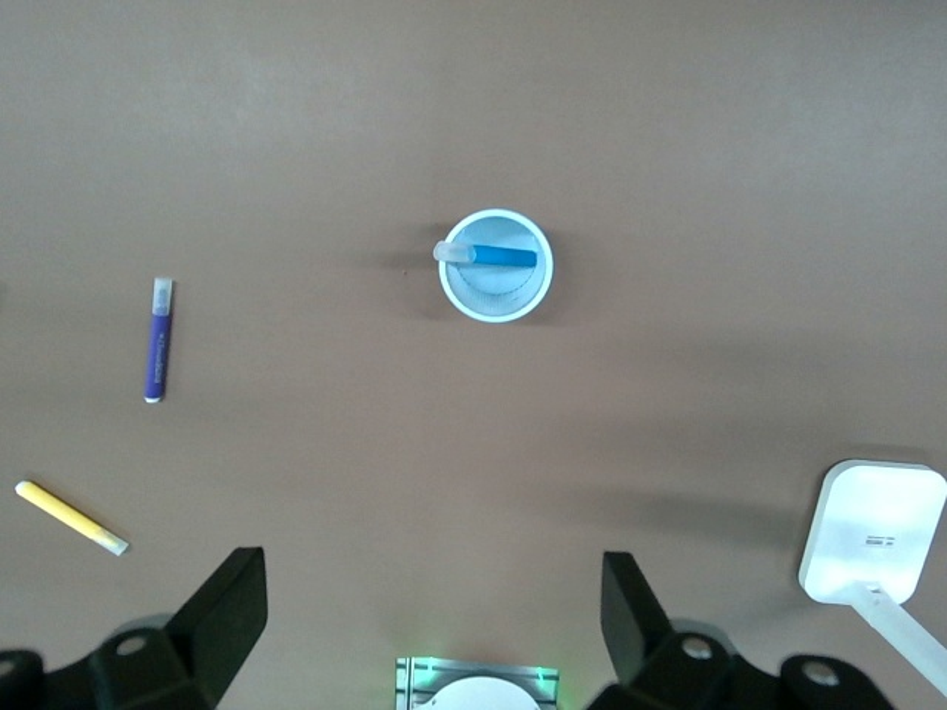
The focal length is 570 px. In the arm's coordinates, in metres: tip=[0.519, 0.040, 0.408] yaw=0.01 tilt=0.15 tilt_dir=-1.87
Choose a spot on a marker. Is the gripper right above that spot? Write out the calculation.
Marker: at (489, 256)
Spot straight below the gripper: (480, 310)
Error right in the picture ≈ 0.009 m
Error up in the picture ≈ 0.059 m
Picture right, in the arm's axes = (cos(yaw), sin(yaw)) = (cos(0.01), sin(0.01)) = (1.000, 0.010)
Picture up, in the arm's axes = (-sin(yaw), cos(yaw)) = (-0.010, 1.000)
Move = error right × picture right + error up × picture up = 0.009 × (1.000, 0.010) + 0.059 × (-0.010, 1.000) = (0.008, 0.059) m
Target = tip + move = (0.519, 0.040) + (0.008, 0.059) = (0.527, 0.099) m
Distance to move = √(0.008² + 0.059²) = 0.060 m
Lined up (within 0.02 m)? 0.060 ≥ 0.02, so no
